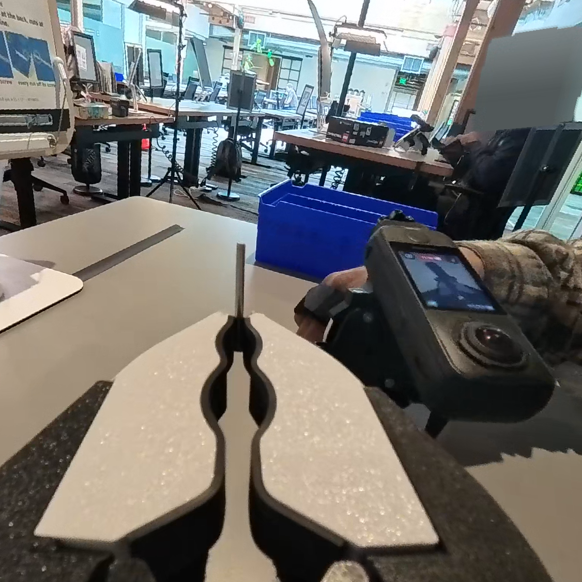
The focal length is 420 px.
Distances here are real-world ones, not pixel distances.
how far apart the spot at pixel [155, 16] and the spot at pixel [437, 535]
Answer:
3542 millimeters
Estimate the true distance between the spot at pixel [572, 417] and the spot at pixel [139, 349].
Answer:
452 millimeters
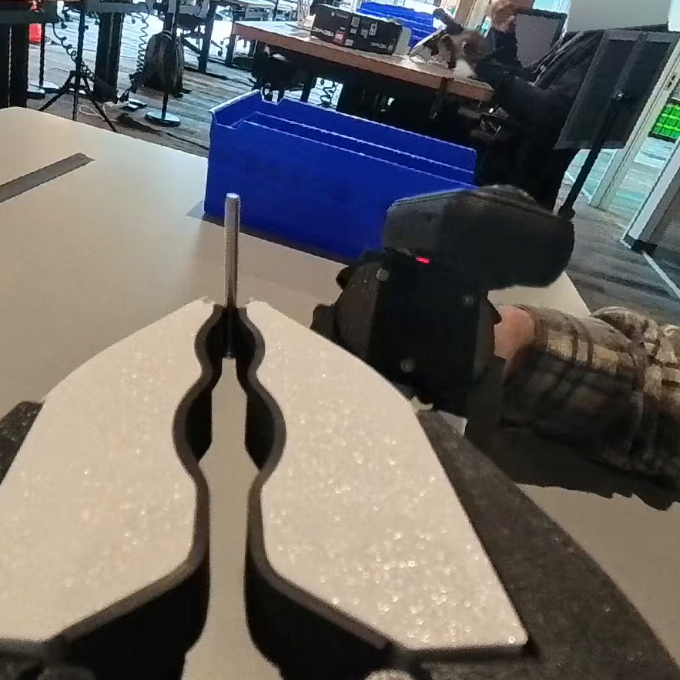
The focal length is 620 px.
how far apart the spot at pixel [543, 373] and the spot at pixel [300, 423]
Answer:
332 millimeters
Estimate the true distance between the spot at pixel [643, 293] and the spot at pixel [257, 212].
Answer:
3440 millimeters
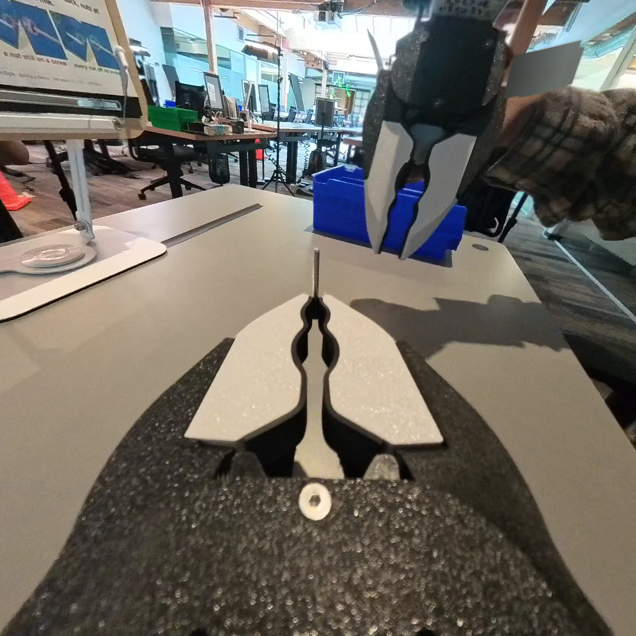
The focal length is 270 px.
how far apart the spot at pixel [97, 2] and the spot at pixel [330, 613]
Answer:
528 millimeters
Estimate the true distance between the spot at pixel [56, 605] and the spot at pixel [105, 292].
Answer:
351 millimeters
